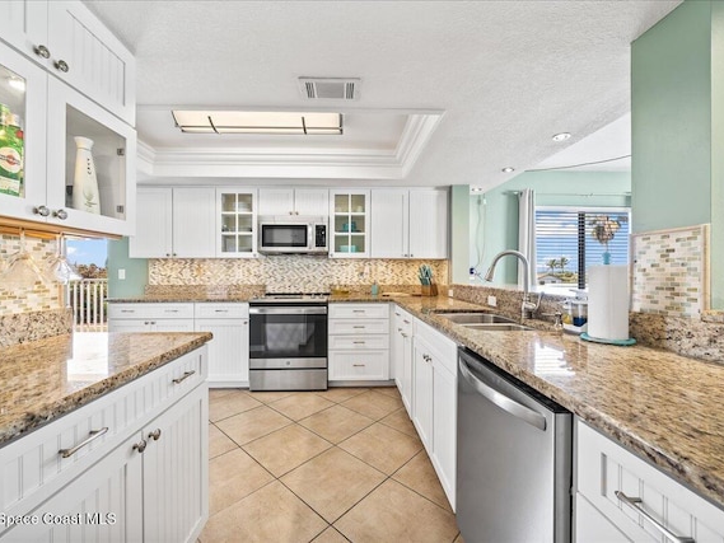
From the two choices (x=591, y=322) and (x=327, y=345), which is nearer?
(x=591, y=322)

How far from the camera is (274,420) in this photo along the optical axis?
254 cm

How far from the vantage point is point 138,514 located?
95 centimetres

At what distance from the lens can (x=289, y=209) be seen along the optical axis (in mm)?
3547

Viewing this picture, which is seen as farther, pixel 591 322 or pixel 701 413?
pixel 591 322

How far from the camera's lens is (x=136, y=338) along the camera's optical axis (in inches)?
52.9

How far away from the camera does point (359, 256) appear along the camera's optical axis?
366 cm

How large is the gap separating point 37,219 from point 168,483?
1.00 meters

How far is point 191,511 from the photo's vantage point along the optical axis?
127cm

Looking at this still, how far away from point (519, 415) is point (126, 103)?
199cm

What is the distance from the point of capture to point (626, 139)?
331 cm

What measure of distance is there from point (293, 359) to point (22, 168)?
8.40 feet

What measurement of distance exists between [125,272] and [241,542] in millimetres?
3366

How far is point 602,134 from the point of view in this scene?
3191mm

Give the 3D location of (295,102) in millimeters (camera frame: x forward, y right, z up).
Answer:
(1897, -408, 1030)

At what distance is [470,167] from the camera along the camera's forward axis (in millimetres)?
3036

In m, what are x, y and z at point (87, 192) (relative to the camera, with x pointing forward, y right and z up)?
(1.19, -1.07, 0.31)

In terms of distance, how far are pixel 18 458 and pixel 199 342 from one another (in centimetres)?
75

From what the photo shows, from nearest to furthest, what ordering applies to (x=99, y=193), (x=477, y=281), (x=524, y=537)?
(x=524, y=537)
(x=99, y=193)
(x=477, y=281)

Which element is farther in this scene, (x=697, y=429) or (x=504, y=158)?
(x=504, y=158)

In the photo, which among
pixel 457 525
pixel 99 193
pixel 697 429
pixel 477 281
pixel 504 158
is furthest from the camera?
pixel 477 281

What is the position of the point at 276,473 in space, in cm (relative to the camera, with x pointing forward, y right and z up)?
(189, -52, -122)

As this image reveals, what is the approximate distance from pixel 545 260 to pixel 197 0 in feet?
15.7
